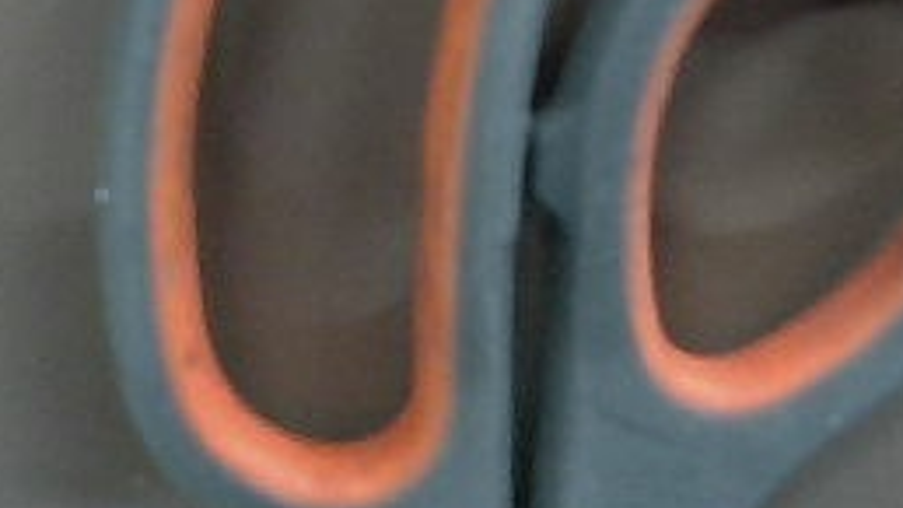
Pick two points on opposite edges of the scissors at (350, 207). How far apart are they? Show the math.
Actual size ≈ 6.7 cm
Opposite edges: (112, 62), (787, 475)
Apparent size = √((787 − 112)² + (475 − 62)²) = 791 px
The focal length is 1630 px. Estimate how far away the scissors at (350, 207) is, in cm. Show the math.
Distance from the camera = focal length × actual size / apparent size = 1630 × 6.7 / 791 = 13.8 cm
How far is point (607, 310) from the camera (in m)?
0.133
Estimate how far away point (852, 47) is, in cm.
13.9
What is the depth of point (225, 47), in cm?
14.0
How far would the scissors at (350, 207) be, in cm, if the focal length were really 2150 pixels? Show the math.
Distance from the camera = focal length × actual size / apparent size = 2150 × 6.7 / 791 = 18.2 cm
